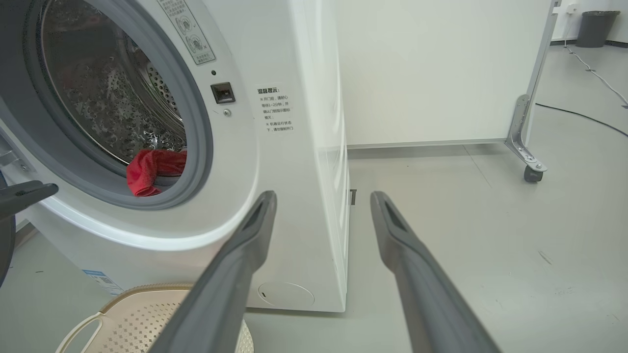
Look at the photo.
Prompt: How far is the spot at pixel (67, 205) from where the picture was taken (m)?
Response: 0.401m.

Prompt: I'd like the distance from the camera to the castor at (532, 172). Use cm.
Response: 71.5cm.

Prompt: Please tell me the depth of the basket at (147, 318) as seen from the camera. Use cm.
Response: 46.4cm.

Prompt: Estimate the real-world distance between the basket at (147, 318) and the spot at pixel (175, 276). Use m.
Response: 0.112m.

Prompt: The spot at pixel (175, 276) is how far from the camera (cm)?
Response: 45.5cm.

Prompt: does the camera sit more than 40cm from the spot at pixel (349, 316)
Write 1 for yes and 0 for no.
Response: 1

